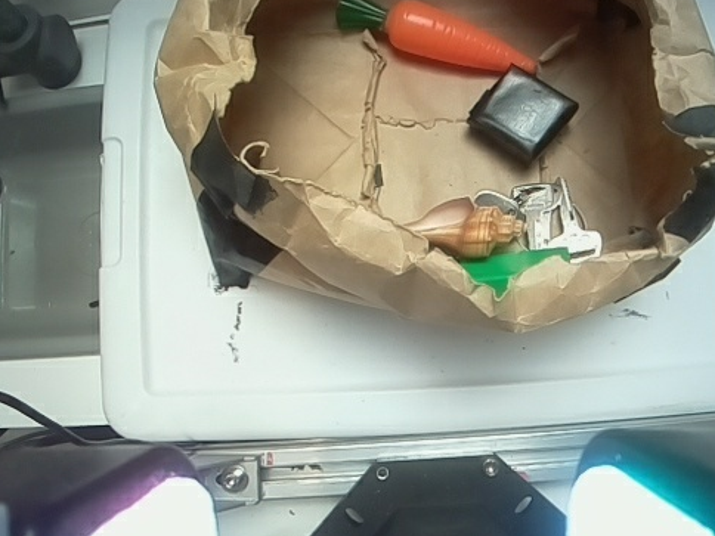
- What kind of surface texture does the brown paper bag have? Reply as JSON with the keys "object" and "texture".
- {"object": "brown paper bag", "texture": "crumpled and creased"}
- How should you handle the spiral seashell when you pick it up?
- Grip it gently around its body.
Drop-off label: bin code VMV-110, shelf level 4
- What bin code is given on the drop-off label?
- The bin code is VMV-110.
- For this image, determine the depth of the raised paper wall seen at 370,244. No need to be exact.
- 18 centimetres from the camera.
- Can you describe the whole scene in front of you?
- An open, crumpled brown paper bag patched with black tape sits on a white plastic surface. Inside it are an orange toy carrot with a green top, a black wallet-like item, a spiral shell, a silvery metal object and something flat and green. A metal rail and dark machine parts run along the bottom of the view.
